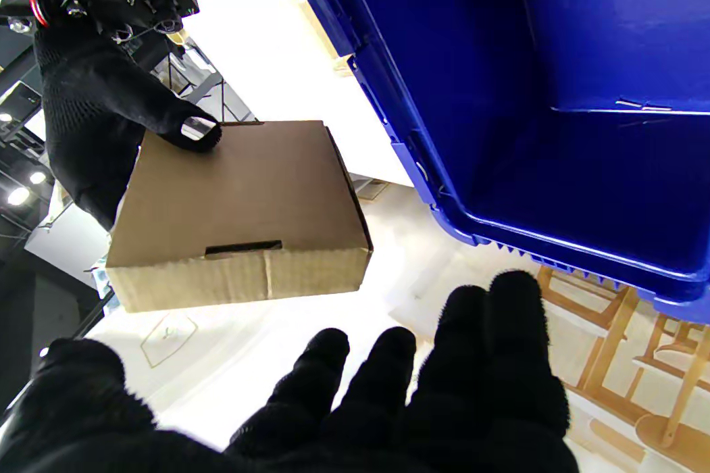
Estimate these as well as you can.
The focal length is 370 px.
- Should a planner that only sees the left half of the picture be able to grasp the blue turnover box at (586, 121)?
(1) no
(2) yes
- 1
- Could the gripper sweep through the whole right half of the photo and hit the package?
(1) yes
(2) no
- 2
